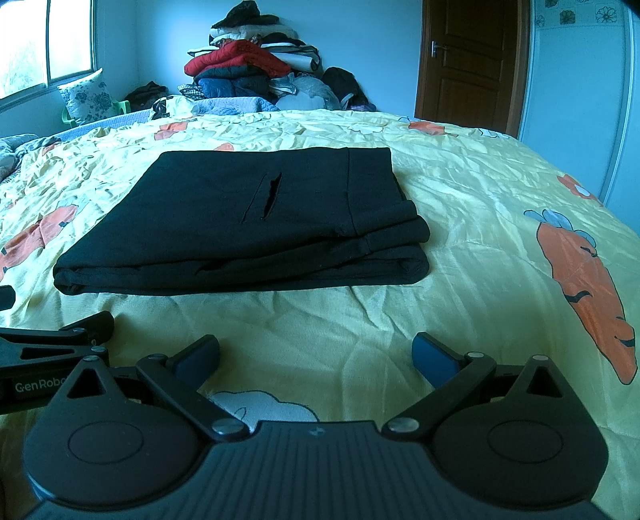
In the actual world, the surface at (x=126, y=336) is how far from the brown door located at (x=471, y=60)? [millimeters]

About 2701 millimetres

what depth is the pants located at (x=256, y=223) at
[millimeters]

About 199 millimetres

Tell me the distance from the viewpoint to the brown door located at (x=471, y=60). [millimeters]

About 1740 millimetres

